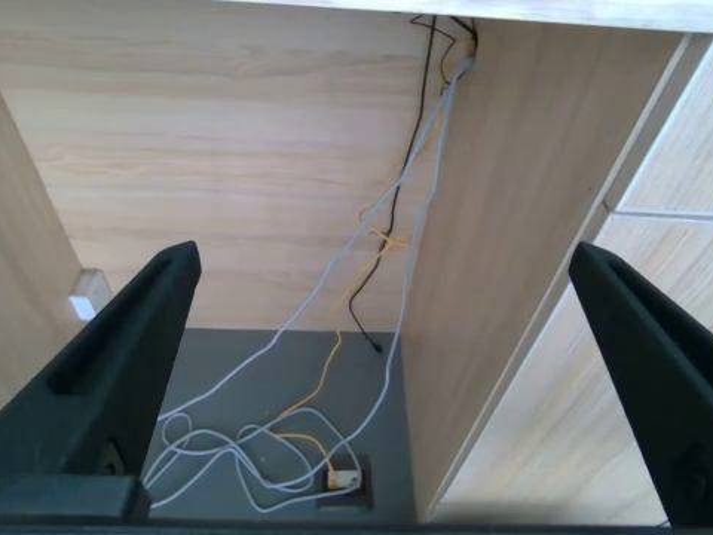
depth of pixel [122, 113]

84.3 cm from the camera.

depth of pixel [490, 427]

63.4 cm from the camera.

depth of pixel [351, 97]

82.6 cm from the camera.

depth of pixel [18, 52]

77.5 cm from the camera.

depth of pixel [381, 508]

99.3 cm from the camera.

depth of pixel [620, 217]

35.6 cm from the camera.

